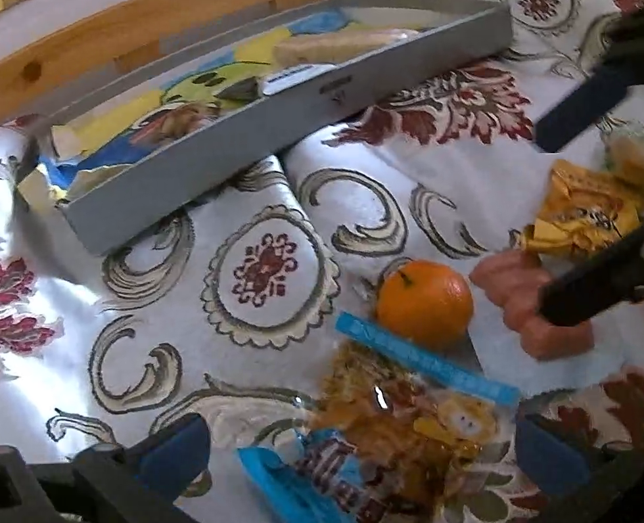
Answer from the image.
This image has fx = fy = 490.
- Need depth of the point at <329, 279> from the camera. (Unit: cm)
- It's roughly 19.8 cm from the lens.
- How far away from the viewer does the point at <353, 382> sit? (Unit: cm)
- Estimated at 17.4 cm.
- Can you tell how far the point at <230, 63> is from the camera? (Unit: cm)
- It's about 46.2 cm away.
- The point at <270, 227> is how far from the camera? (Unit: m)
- Close to 0.231 m.
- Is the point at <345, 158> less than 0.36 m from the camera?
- yes
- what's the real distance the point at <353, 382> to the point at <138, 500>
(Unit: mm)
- About 110 mm, straight-line.
